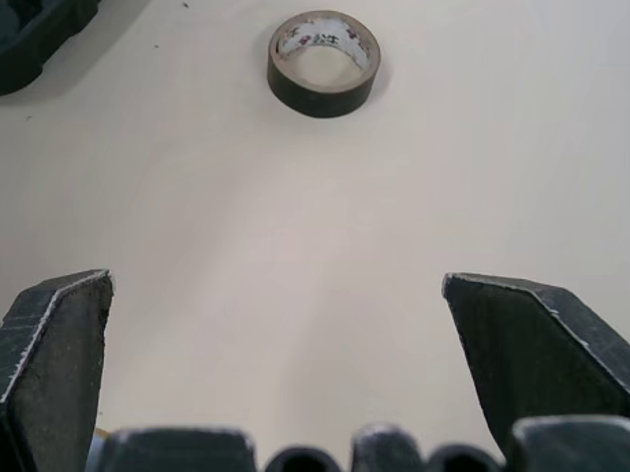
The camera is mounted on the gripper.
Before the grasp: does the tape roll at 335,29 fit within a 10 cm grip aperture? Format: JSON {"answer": true}
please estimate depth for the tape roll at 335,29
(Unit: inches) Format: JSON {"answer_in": 10.3}
